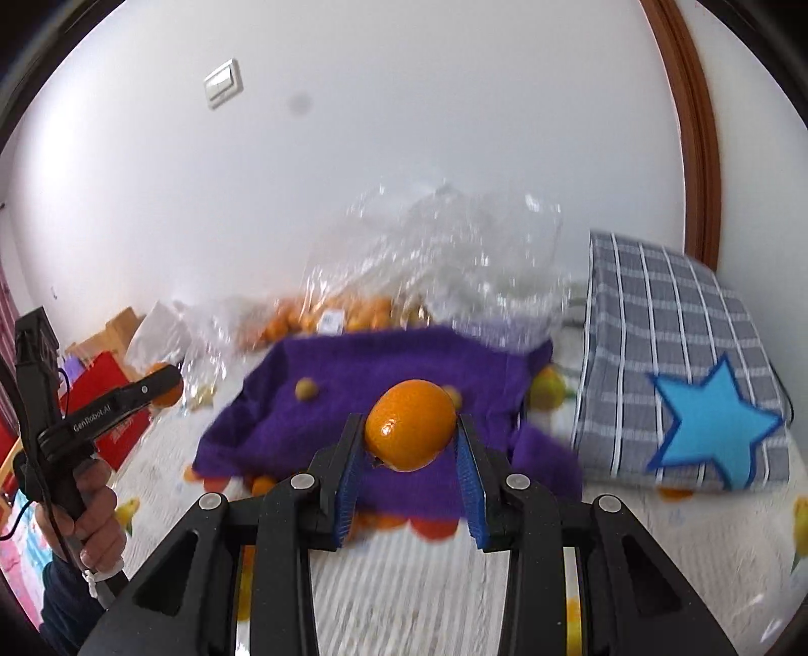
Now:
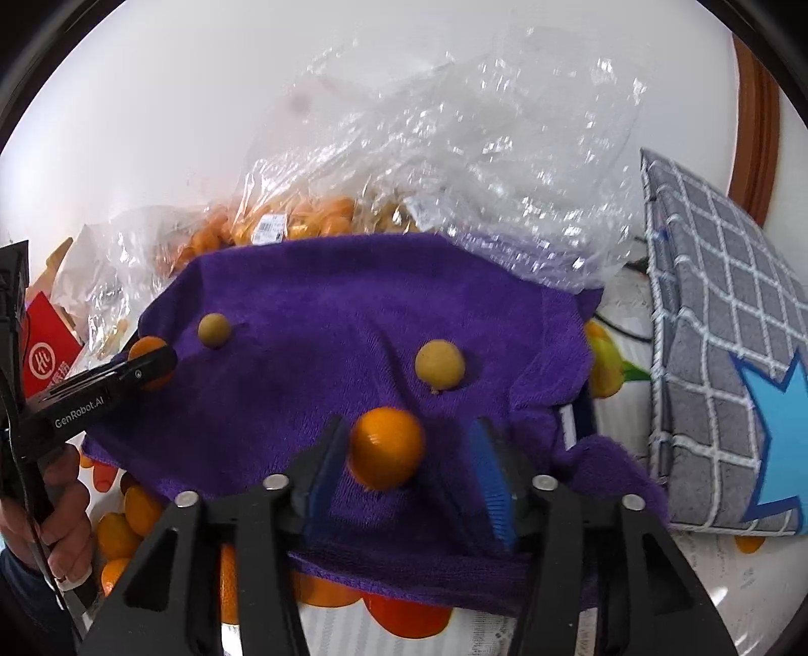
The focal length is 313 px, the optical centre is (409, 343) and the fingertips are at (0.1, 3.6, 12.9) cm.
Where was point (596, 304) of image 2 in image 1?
[548, 357]
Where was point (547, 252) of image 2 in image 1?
[511, 331]
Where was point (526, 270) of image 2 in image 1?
[497, 345]
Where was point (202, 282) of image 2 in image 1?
[287, 359]
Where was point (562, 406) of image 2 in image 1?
[514, 416]
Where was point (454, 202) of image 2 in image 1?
[456, 302]
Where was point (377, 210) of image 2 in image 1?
[408, 308]
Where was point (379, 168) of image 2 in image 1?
[406, 276]
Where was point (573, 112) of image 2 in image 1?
[521, 234]
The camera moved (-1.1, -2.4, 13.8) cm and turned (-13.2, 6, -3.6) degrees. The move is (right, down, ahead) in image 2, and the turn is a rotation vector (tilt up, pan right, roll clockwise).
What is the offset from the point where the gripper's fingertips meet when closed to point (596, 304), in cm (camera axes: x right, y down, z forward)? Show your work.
Same point in image 1: (548, 357)
Lens distortion: too large to triangulate
Depth by eye ≈ 18.5 cm
Right of the camera ≈ 12.8 cm
Down from the camera ≈ -2.7 cm
Offset = (right, down, depth) − fingertips = (12.8, -2.7, 18.5) − (0.1, 3.6, 12.9) = (12.7, -6.3, 5.6) cm
Would closing now pinch that exact spot? no
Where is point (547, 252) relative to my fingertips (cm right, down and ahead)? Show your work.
Same point in image 1: (511, 331)
Lens distortion: too large to triangulate
Depth by eye ≈ 17.7 cm
Right of the camera ≈ 8.7 cm
Down from the camera ≈ -5.8 cm
Offset = (right, down, depth) − fingertips = (8.7, -5.8, 17.7) − (0.1, 3.6, 12.9) = (8.6, -9.4, 4.8) cm
Would closing now pinch that exact spot? no
